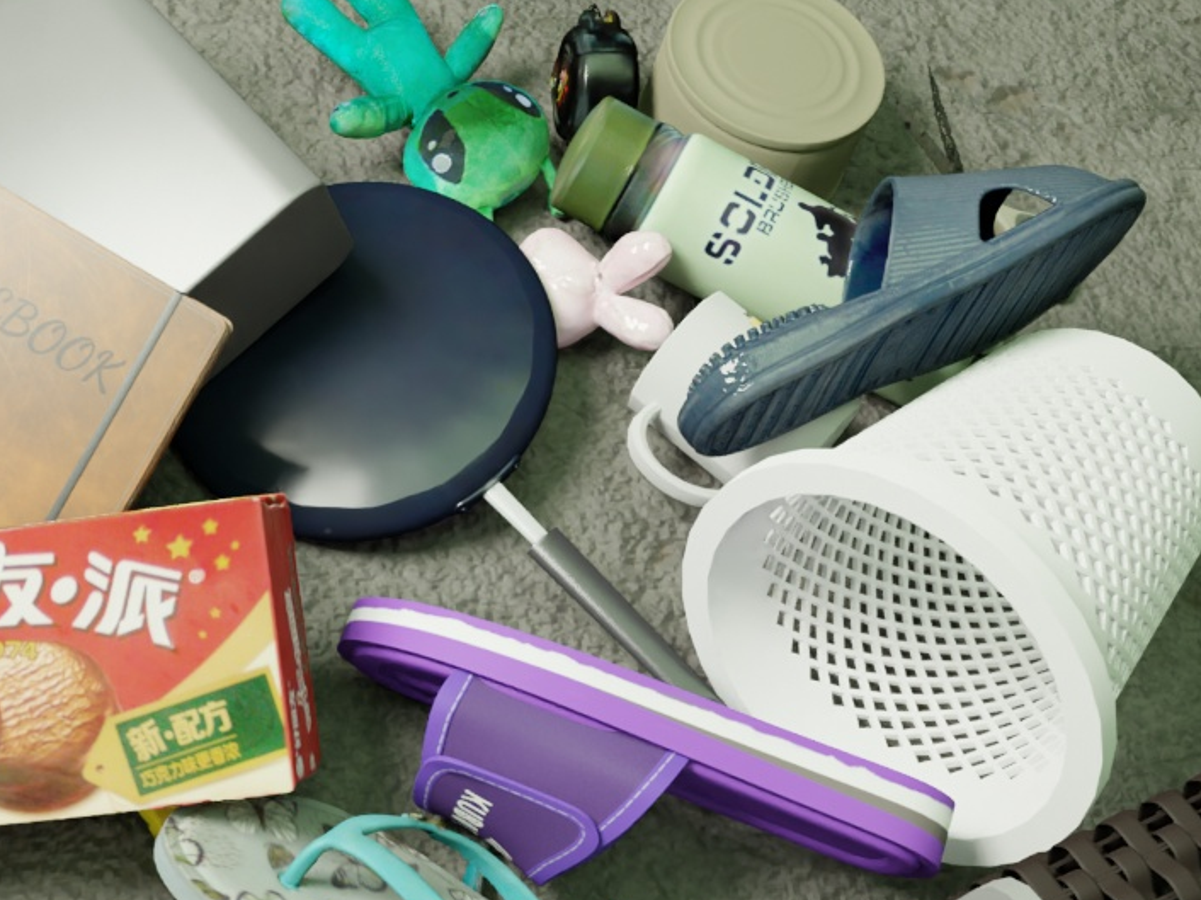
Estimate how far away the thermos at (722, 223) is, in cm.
82.2
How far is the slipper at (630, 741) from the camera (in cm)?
64.8
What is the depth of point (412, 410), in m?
0.73
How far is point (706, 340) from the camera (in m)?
0.74
